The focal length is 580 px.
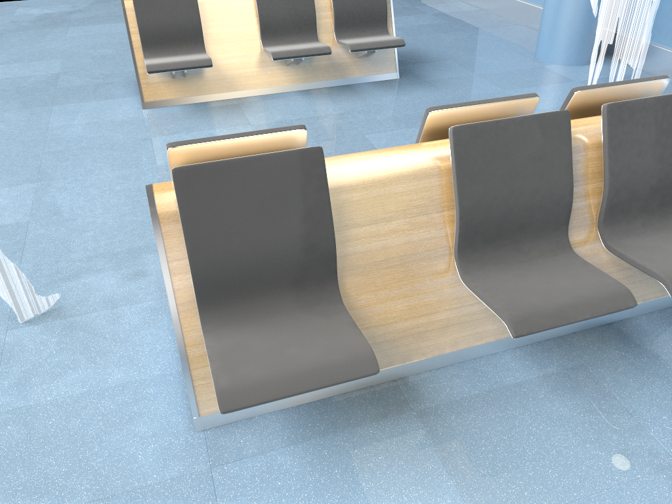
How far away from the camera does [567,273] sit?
215 cm

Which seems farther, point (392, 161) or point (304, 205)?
point (392, 161)

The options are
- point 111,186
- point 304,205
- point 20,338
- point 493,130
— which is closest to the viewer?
point 304,205

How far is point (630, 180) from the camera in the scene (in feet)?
7.54

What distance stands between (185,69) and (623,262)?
339 centimetres

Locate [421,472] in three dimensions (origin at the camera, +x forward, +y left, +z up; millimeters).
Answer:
(1915, -282, -727)

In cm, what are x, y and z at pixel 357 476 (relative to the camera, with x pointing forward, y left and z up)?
(191, -7, -74)

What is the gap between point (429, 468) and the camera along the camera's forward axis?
1.93 m

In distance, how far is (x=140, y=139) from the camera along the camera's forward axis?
425cm

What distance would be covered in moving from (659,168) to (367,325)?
4.37 feet

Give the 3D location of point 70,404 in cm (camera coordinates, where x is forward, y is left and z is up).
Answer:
(218, 99, -57)

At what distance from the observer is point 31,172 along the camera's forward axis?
382 centimetres

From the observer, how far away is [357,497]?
1.85 meters

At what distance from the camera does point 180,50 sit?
4708 mm

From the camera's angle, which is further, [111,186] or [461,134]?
[111,186]

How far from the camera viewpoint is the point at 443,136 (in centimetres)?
233

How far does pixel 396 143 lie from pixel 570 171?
203 cm

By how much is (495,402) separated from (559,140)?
1006mm

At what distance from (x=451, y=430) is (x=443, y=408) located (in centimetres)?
10

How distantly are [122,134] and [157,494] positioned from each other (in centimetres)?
313

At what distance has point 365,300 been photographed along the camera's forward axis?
2150 millimetres

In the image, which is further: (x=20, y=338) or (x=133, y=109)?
(x=133, y=109)

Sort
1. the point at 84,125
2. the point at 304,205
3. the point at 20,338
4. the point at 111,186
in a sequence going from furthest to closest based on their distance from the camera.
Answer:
the point at 84,125
the point at 111,186
the point at 20,338
the point at 304,205
